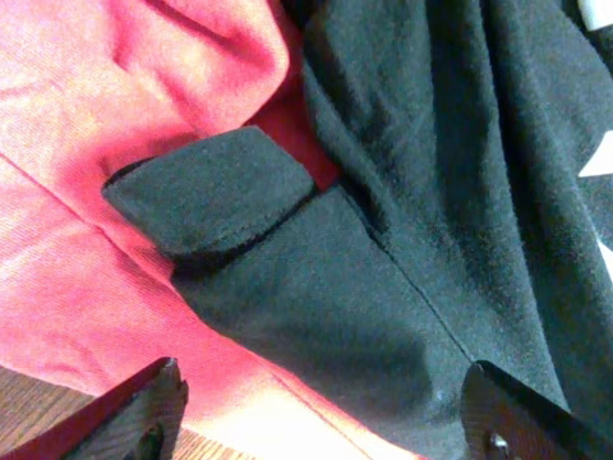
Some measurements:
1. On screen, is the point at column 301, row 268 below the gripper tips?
no
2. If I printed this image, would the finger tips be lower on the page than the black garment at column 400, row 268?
yes
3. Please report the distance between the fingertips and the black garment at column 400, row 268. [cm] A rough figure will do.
4
